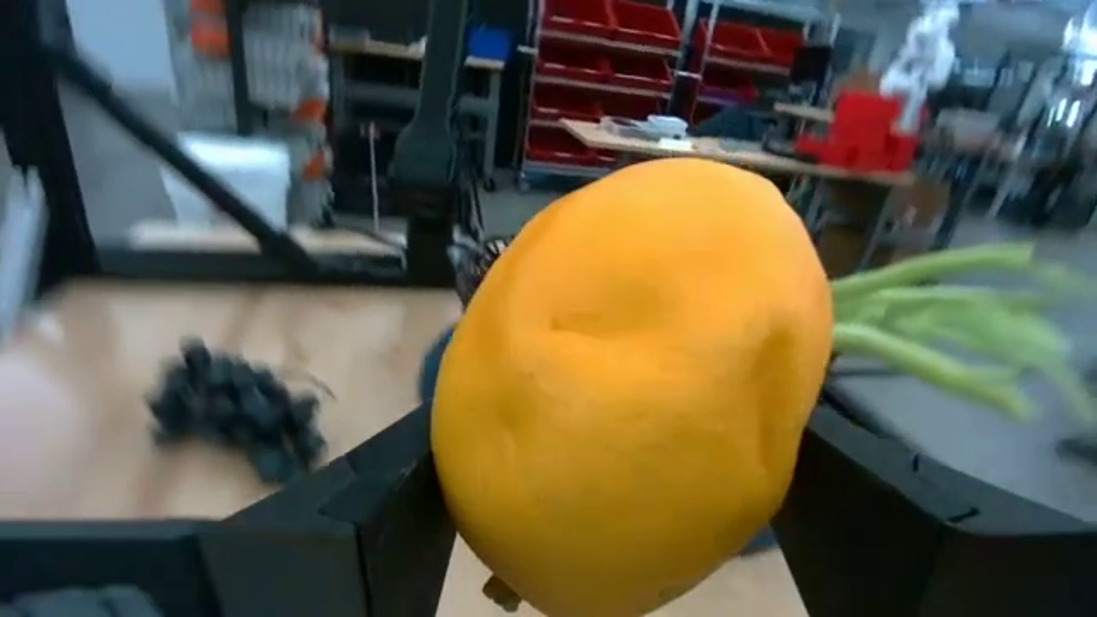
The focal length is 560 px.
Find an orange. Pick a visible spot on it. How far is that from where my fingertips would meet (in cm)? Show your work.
Where the fingertips would meet: at (603, 405), depth: about 10.9 cm
Orange: at (626, 377), depth: about 6.9 cm
Ahead = object depth - fingertip depth = 6.9 - 10.9 = -4.0 cm
Right of the fingertips: about -0.1 cm
Down from the fingertips: about -1.0 cm
Distance = sqrt(ahead^2 + right^2 + down^2) = sqrt((-4.0)^2 + (-0.1)^2 + (-1.0)^2) = 4.1 cm
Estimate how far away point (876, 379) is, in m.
2.386
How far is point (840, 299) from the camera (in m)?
0.390
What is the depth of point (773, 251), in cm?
7.5
